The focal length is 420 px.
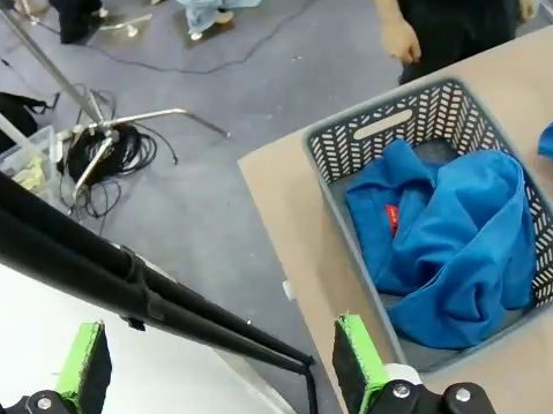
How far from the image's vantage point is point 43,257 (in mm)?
196

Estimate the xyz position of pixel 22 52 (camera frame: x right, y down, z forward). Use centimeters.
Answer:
(-179.5, -113.1, 247.7)

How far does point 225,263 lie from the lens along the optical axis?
5.009 ft

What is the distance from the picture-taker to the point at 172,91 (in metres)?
1.943

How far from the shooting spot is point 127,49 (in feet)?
7.133

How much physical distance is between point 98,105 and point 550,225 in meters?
2.117

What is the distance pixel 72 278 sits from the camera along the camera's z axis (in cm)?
22.2

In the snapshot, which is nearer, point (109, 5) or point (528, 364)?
point (528, 364)

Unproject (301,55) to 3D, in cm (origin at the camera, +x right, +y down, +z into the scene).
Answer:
(12.7, -70.3, 186.8)

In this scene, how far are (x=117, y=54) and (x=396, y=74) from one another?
60.04 inches

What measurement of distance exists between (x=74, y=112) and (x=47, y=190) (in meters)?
0.579

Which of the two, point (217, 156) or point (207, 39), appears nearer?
point (217, 156)

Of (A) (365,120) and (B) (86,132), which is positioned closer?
(A) (365,120)

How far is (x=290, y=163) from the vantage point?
615 mm

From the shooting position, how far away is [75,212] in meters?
1.762

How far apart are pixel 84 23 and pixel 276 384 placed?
92.02 inches

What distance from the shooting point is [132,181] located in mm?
1770

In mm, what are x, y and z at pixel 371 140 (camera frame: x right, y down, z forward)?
(124, -87, 533)

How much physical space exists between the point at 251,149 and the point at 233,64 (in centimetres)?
51.4

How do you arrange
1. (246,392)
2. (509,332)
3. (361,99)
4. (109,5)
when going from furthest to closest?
(109,5) → (361,99) → (246,392) → (509,332)

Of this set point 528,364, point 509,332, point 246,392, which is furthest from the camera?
point 246,392

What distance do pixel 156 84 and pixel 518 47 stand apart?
1.742 m

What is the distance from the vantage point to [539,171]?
0.529 m
